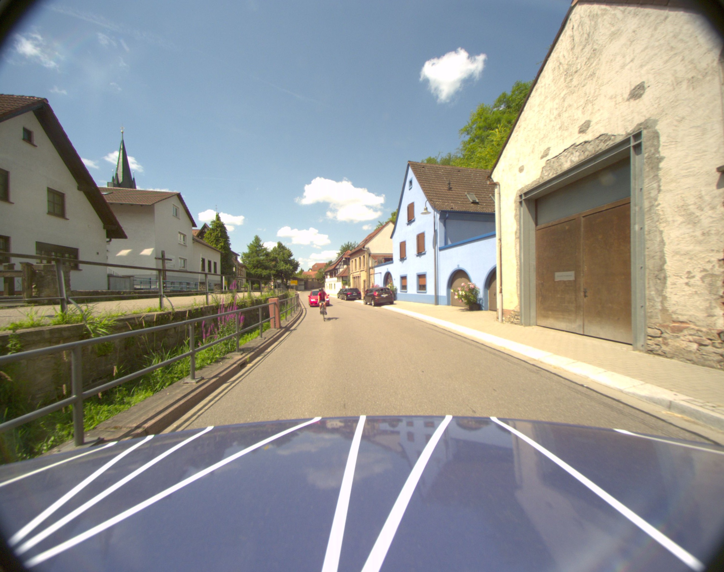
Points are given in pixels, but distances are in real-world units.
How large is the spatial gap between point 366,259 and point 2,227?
2931 cm

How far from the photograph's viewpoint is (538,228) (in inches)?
310

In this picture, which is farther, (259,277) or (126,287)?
(259,277)

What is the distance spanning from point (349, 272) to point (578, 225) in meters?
39.8

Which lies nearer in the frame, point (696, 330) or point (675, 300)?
point (696, 330)

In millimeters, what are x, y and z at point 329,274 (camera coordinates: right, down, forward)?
(-8185, -3344, 61163)

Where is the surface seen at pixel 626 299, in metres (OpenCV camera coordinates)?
(5.62, 0.23, 5.44)

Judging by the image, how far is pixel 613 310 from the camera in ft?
18.7

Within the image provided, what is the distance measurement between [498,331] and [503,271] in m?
2.23

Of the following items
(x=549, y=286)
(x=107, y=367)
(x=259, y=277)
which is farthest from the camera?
(x=259, y=277)

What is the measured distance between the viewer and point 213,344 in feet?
19.8

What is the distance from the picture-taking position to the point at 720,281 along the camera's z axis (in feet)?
12.3

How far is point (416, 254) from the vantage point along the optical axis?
796 inches

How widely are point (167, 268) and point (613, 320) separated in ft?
99.9

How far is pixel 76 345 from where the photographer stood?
3517 mm

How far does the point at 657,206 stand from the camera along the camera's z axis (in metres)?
4.49

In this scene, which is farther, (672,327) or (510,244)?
(510,244)

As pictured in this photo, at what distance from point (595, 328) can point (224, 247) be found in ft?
154

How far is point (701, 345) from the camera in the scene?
12.9 ft

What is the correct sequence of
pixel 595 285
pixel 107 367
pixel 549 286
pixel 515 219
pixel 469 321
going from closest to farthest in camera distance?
pixel 107 367
pixel 595 285
pixel 549 286
pixel 515 219
pixel 469 321

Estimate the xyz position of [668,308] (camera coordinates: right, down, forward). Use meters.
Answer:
(5.25, 0.34, 4.37)

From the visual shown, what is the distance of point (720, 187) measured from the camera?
3700 mm

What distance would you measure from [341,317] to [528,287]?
9.16 m
